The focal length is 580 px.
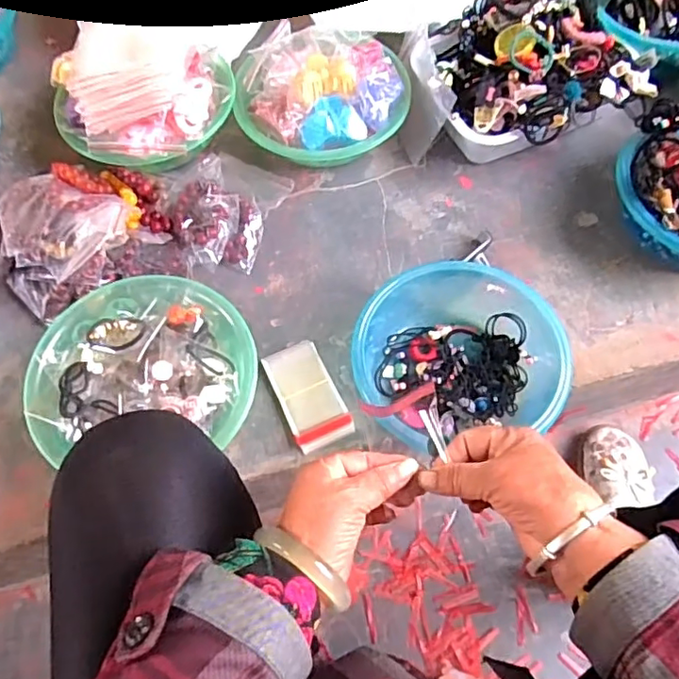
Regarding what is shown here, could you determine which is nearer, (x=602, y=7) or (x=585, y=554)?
(x=585, y=554)

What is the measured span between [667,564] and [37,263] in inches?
26.79

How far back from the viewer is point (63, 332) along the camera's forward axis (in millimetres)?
648

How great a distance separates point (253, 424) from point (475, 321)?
0.965 feet

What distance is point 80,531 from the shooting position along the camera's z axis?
1.289 ft

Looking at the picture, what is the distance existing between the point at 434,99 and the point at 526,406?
41.9cm

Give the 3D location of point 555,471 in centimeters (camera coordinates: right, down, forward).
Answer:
(13.4, 8.1, 35.6)

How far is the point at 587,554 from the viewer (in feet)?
1.086

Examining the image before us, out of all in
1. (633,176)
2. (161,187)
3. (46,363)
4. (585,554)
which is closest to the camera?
(585,554)

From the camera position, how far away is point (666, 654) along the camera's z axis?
0.291 m

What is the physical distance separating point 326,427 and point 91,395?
0.829 feet

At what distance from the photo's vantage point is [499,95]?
2.408 ft

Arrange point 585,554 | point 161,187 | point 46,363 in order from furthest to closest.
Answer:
point 161,187 → point 46,363 → point 585,554

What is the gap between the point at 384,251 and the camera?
0.761m

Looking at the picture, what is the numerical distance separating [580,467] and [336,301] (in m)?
0.403

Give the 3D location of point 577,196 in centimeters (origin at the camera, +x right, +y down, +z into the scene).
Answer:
(32.8, -19.7, 79.5)

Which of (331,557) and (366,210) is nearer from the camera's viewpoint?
(331,557)

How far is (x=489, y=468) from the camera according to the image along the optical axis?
0.374 meters

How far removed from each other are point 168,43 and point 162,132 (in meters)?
0.124

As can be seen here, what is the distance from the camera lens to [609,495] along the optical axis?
2.413 ft

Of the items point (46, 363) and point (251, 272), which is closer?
point (46, 363)

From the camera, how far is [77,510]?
15.69 inches

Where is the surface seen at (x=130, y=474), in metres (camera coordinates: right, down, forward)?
(-0.138, 0.090, 0.381)
